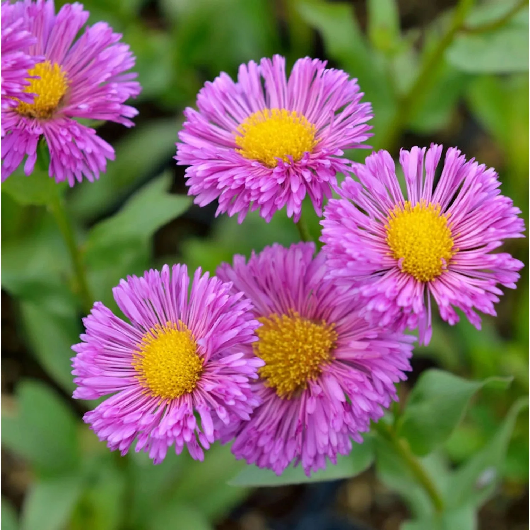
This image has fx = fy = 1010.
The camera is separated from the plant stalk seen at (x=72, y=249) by 22 cm.
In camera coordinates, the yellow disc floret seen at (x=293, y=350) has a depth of 18 cm.
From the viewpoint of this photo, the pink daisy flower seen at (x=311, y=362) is 18 cm away.
